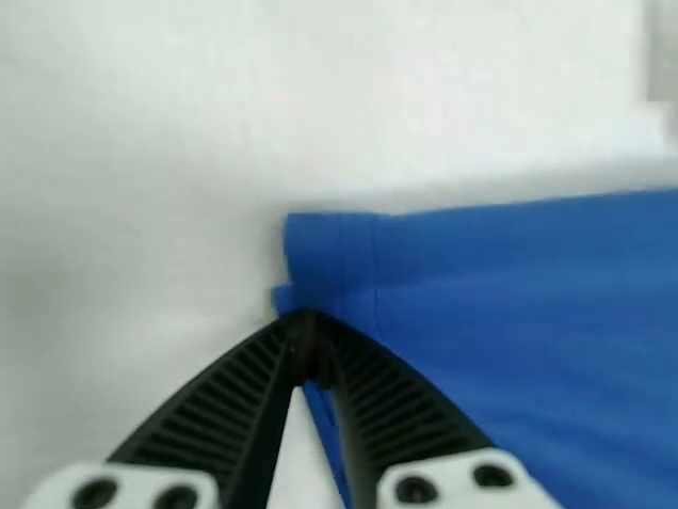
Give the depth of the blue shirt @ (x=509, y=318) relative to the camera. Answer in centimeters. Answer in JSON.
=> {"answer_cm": 13.3}
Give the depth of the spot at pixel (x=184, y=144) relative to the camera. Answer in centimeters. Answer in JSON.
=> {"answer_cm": 10.4}
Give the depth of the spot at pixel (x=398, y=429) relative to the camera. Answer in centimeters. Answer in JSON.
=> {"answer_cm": 8.8}
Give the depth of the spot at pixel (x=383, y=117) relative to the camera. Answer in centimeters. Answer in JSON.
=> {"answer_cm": 10.2}
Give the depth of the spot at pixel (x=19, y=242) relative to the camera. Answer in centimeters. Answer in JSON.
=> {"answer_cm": 11.4}
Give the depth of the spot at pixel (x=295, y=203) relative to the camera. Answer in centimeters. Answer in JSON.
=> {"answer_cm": 11.0}
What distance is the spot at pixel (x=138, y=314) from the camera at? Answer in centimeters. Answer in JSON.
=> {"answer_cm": 12.1}
